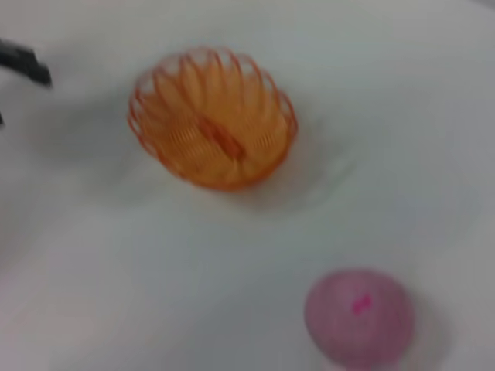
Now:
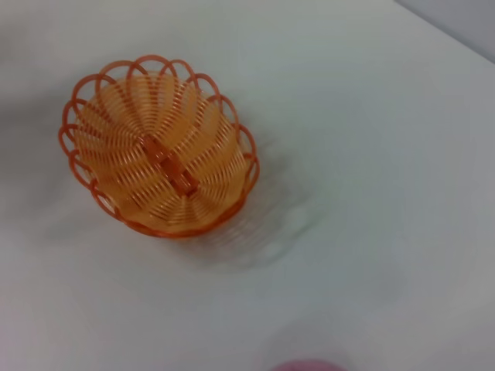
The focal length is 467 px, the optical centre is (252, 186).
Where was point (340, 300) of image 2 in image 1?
[379, 229]
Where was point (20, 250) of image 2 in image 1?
[105, 218]
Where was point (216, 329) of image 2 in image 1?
[273, 262]
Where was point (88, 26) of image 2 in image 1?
[141, 35]
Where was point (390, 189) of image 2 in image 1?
[418, 133]
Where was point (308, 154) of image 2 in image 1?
[342, 114]
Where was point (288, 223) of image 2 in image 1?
[328, 172]
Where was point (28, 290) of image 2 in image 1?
[115, 247]
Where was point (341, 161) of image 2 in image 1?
[372, 116]
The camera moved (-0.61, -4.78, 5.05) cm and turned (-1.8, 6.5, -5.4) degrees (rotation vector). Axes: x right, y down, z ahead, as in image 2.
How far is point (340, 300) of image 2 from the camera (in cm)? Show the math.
Same point in image 1: (379, 229)
Lens distortion: small
Without the rotation = (379, 229) rotated by (1.8, -6.5, 5.4) degrees = (320, 222)
Shift in y = 222 - 300 = -78 px
Pixels from centre = 222 - 186 = 36 px
Depth = (focal length · move down - pixels from centre · move ahead) / shift = (467 · (-4.78) - 36 · 5.05) / (-78) = (-2232.26 - 181.8) / (-78) = -2414.06 / (-78) = 30.9 cm
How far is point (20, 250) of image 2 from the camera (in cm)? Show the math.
Same point in image 1: (105, 218)
Lens distortion: small
Without the rotation = (105, 218) rotated by (1.8, -6.5, 5.4) degrees = (43, 187)
Shift in y = 187 - 250 = -63 px
Pixels from centre = 187 - 186 = 1 px
Depth = (focal length · move down - pixels from centre · move ahead) / shift = (467 · (-4.78) - 1 · 5.05) / (-63) = (-2232.26 - 5.05) / (-63) = -2237.31 / (-63) = 35.5 cm
